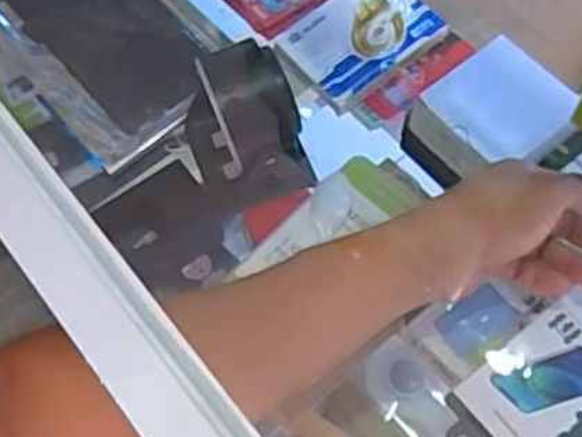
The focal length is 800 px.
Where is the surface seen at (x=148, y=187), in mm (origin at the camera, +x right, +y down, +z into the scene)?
(-102, -22, 568)

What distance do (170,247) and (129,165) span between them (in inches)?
3.85

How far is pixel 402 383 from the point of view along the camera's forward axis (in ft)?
2.40

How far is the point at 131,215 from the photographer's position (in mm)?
561

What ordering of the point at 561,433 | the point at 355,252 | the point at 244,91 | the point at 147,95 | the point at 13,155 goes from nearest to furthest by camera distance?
the point at 13,155, the point at 355,252, the point at 561,433, the point at 244,91, the point at 147,95

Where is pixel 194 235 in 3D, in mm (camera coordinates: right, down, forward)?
(-72, 12, 590)

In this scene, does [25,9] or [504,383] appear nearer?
[504,383]

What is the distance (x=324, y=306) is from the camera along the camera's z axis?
433 mm

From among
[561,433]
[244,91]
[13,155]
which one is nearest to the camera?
[13,155]

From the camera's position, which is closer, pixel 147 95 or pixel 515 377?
pixel 515 377

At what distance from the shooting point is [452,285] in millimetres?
454

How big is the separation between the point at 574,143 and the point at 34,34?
46.9 centimetres

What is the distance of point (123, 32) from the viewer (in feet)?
2.34

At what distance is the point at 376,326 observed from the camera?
0.45m

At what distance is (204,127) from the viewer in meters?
0.66

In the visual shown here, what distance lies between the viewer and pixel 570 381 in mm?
514

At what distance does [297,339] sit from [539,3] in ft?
0.69

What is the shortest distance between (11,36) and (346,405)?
446mm

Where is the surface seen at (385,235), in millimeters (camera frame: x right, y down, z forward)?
(52, 9, 439)

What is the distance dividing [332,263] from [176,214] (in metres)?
0.18

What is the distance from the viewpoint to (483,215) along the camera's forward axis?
44.6 cm

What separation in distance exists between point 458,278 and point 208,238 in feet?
0.69

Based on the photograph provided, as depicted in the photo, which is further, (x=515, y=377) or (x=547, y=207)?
(x=515, y=377)
